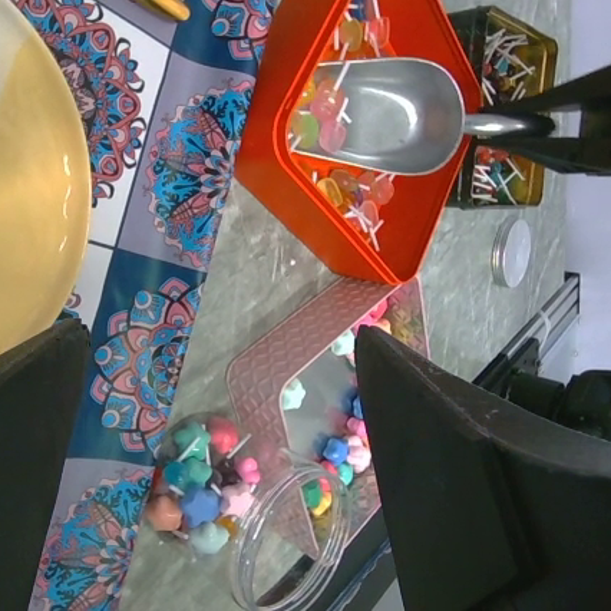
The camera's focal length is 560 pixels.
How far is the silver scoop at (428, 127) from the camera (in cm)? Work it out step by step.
True size ≈ 7.4 cm
Edges: (419, 174), (440, 67)
Size in the image = √((440 - 419)² + (174 - 67)²) = 109 px
Distance = focal length · true size / size in the image = 560 · 7.4 / 109 = 38.0 cm
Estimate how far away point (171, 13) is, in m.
0.301
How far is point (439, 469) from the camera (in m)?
0.088
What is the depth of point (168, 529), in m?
0.341
